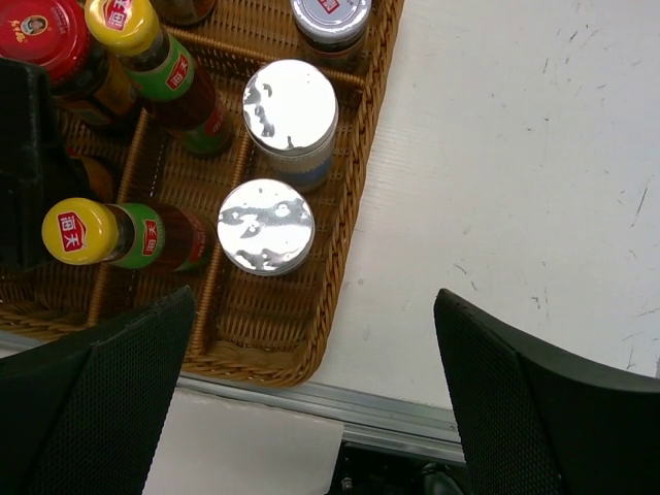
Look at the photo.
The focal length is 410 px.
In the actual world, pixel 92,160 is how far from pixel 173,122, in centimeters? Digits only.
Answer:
11.8
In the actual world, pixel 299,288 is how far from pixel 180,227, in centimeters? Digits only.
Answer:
13.9
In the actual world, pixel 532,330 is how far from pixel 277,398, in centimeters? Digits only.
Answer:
26.8
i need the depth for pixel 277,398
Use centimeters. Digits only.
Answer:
39.5
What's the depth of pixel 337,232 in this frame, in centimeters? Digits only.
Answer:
34.2
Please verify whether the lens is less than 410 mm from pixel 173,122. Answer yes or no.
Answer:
yes
